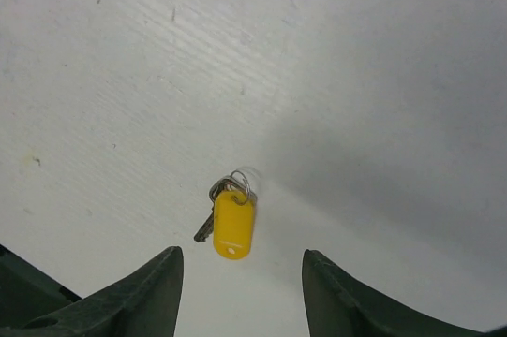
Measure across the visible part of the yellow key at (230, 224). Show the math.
True size: about 2.3 cm
Edges: (214, 224), (253, 225)
Size in the image = sqrt((253 - 214)^2 + (225 - 224)^2) = 39 px
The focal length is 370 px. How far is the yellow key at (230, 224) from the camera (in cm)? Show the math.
Depth = focal length * true size / size in the image = 370 * 2.3 / 39 = 21.8 cm
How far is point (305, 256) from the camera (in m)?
0.14
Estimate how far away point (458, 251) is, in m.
0.18
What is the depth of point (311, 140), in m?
0.17
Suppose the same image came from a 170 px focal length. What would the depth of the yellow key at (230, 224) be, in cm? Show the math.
Depth = focal length * true size / size in the image = 170 * 2.3 / 39 = 10.0 cm
